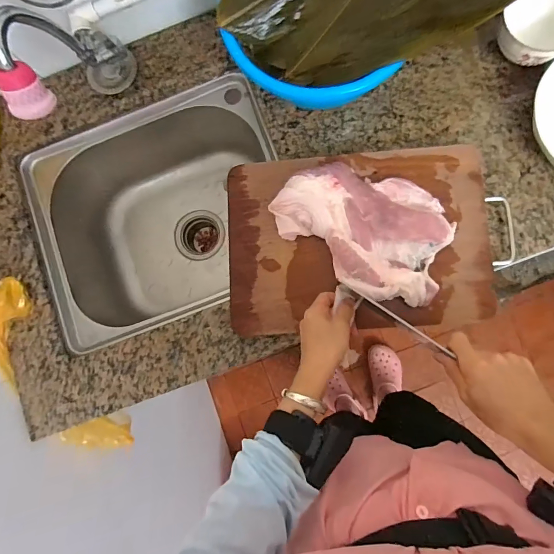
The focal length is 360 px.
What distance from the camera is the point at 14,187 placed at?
638 mm

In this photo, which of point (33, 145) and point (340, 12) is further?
point (33, 145)

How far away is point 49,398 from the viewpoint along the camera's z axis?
584mm

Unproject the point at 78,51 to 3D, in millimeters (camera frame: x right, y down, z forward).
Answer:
(-278, -319, 527)

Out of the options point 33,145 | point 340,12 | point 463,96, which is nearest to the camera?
point 340,12

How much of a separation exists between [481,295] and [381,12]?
1.323 feet

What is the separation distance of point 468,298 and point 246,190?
1.164 ft

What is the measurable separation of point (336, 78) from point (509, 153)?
286 millimetres

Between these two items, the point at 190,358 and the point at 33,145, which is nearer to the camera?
the point at 190,358

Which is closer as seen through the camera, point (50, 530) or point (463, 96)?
point (463, 96)

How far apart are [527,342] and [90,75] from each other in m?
1.437

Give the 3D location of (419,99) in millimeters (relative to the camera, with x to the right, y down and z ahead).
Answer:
(225, -279, 549)

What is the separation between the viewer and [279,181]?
1.782 feet

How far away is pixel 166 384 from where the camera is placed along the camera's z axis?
0.564 metres

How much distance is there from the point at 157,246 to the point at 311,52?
0.477 meters

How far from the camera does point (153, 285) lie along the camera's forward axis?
77.6cm

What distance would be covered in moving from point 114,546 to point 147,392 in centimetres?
41.5

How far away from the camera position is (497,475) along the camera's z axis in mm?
365

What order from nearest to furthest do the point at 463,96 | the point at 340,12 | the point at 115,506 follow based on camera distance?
the point at 340,12, the point at 463,96, the point at 115,506

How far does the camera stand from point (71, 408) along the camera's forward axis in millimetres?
578

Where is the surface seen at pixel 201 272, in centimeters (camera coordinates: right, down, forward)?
(-16.0, -1.0, 78.2)

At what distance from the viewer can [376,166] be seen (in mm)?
521

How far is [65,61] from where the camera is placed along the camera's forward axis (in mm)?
661
